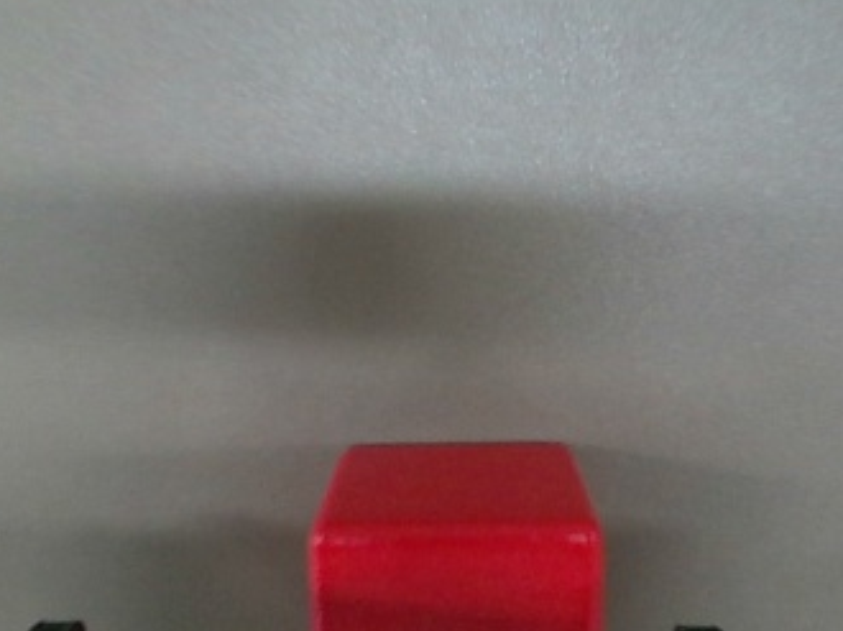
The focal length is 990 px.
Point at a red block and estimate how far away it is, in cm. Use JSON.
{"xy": [455, 555], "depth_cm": 17.5}
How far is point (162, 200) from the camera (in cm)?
21.1
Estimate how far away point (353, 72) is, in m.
0.207
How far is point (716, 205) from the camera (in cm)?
21.0
